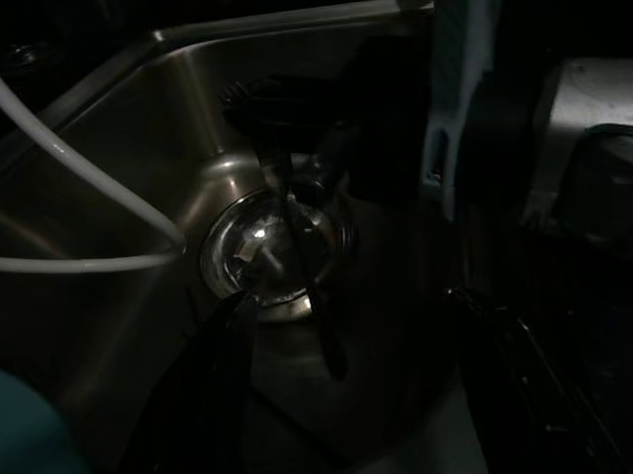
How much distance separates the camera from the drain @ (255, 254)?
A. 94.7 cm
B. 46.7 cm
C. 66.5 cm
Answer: B
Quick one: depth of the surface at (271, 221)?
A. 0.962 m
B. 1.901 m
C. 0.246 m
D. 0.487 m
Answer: D
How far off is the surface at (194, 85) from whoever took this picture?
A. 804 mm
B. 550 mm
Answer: B
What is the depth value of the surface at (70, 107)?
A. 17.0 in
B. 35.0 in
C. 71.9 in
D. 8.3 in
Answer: A
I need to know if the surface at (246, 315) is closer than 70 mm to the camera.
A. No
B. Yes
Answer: A
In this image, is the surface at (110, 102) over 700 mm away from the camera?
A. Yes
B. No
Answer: B
